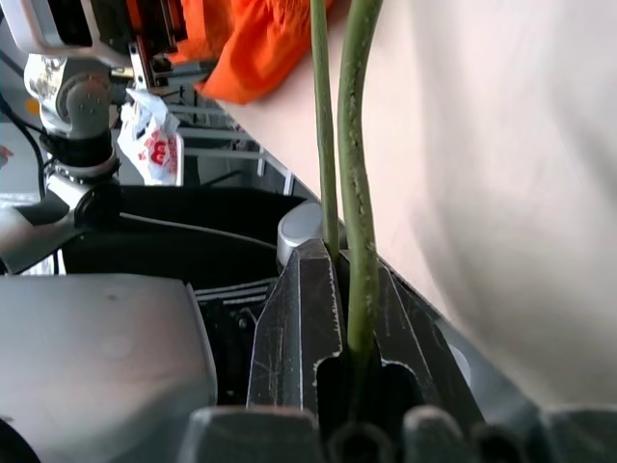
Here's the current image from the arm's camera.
point (577, 225) depth from viewpoint:
90 millimetres
z offset point (575, 135) from point (354, 335):
27 millimetres
closest to lens, point (173, 47) or point (529, 263):
point (529, 263)
